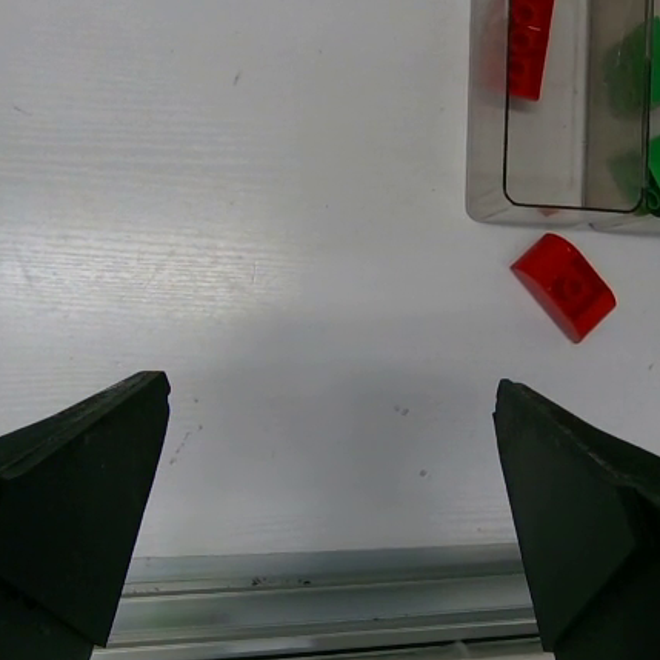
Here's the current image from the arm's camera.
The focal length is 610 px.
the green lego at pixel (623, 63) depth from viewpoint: 358 mm.
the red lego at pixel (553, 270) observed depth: 348 mm.
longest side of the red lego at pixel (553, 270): 59 mm.
